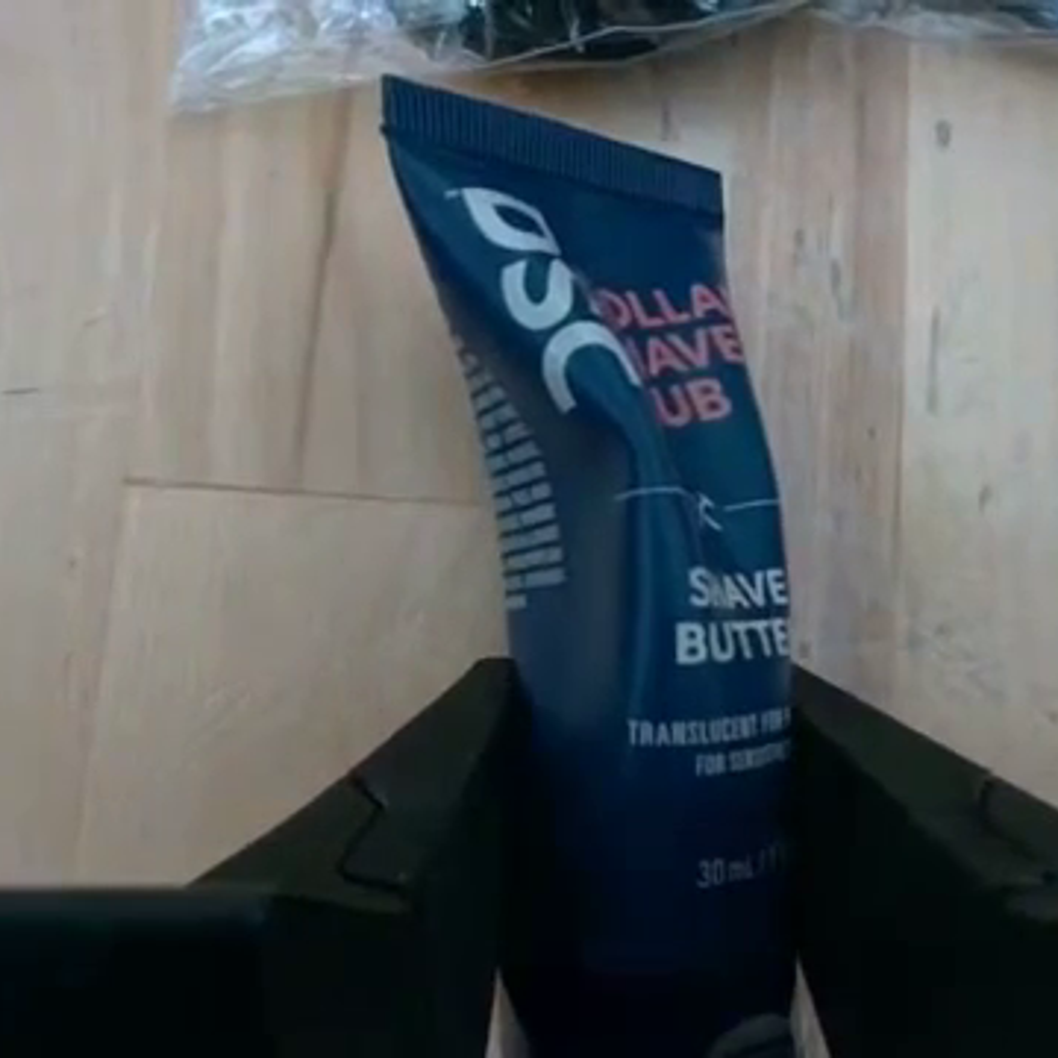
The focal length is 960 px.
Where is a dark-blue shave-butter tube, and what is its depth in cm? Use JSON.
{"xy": [568, 221], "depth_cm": 8.7}
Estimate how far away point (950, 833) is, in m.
0.06
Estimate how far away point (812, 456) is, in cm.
11.1
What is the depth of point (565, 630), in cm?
8.4
